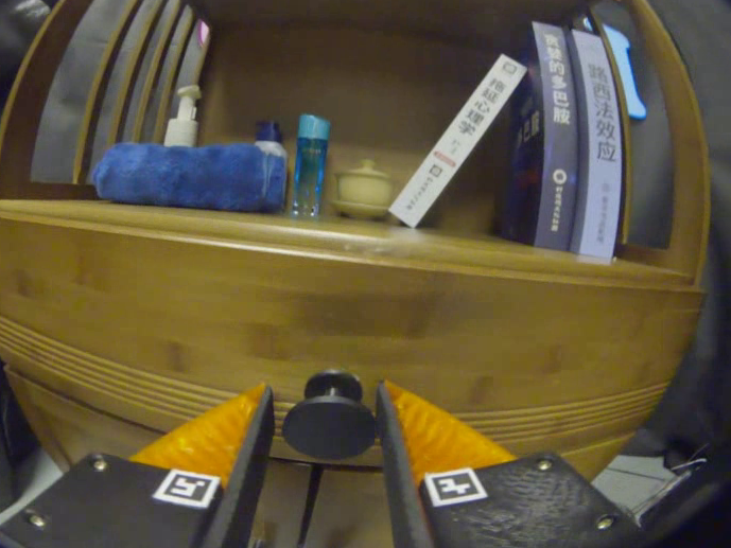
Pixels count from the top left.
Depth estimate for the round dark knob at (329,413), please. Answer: 12.2 centimeters
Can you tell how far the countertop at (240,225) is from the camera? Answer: 15.0 centimeters
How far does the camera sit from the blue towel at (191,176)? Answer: 23.4 centimeters
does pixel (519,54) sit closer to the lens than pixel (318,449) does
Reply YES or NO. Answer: NO
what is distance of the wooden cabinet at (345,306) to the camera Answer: 14.6 centimeters
